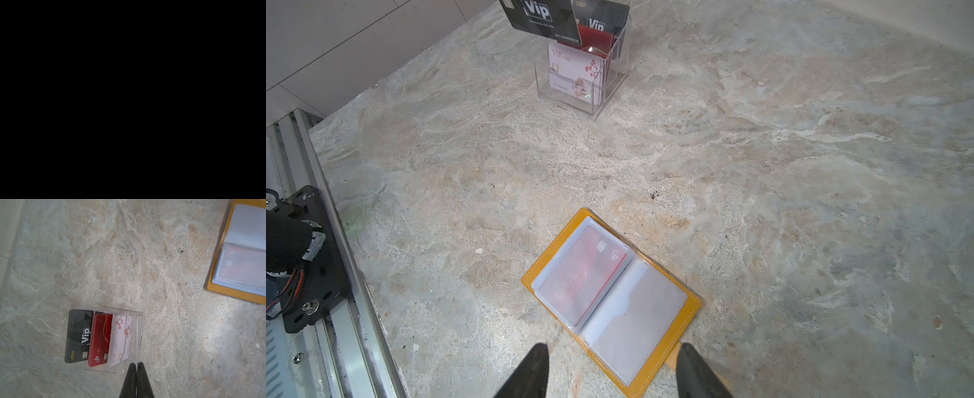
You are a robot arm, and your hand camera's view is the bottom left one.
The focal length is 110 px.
* **camera-to-surface at (56, 288) distance (millimeters):** 277
* **the surface at (8, 381) camera distance (millimeters):** 303
* **greater camera distance (the surface at (253, 370), the surface at (7, 255)):** surface at (7, 255)
* **the surface at (56, 288) to the surface at (79, 392) dist (millimeters):** 242
* **closer to camera (the surface at (258, 221) vs the surface at (52, 289)):** surface at (258, 221)
* **the surface at (79, 392) camera distance (millimeters):** 261
